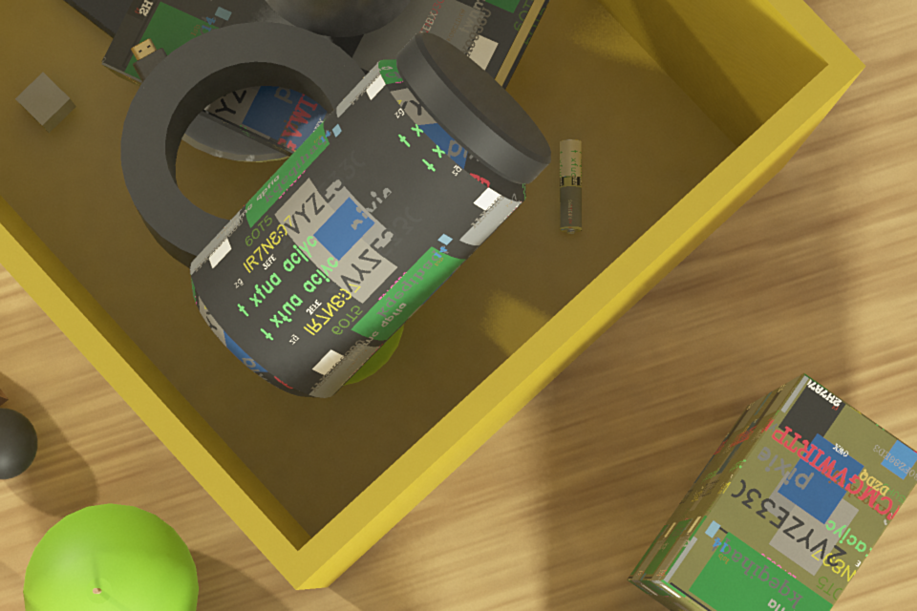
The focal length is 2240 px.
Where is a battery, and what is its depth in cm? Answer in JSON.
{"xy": [570, 185], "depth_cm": 107.8}
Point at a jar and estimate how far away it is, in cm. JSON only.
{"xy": [368, 218], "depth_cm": 86.0}
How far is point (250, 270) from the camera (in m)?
0.876
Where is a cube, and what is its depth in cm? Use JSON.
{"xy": [46, 102], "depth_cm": 107.4}
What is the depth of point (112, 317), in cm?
108.0
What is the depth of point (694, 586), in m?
0.894
